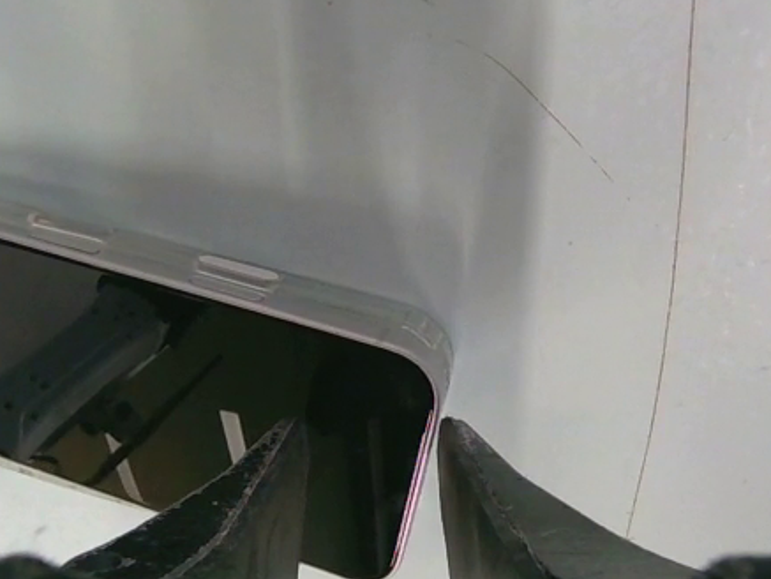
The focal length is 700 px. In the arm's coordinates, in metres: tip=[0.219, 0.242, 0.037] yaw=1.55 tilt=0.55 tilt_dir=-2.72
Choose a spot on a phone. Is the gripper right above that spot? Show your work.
Phone: pixel (71, 355)
Spot straight below the gripper: (377, 399)
Gap right in the picture ≈ -0.080 m
Gap up in the picture ≈ 0.002 m
Picture right, in the arm's axes = (cos(yaw), sin(yaw)) = (cos(1.55), sin(1.55)) = (0.021, 1.000)
Picture up, in the arm's axes = (-sin(yaw), cos(yaw)) = (-1.000, 0.021)
Move = gap right · picture right + gap up · picture up = -0.080 · (0.021, 1.000) + 0.002 · (-1.000, 0.021) = (-0.004, -0.080) m
New position = tip + move = (0.219, 0.242) + (-0.004, -0.080) = (0.215, 0.162) m
Distance to move = √((-0.004)² + (-0.080)²) = 0.080 m
Lined up (within 0.02 m)? 0.080 ≥ 0.02, so no
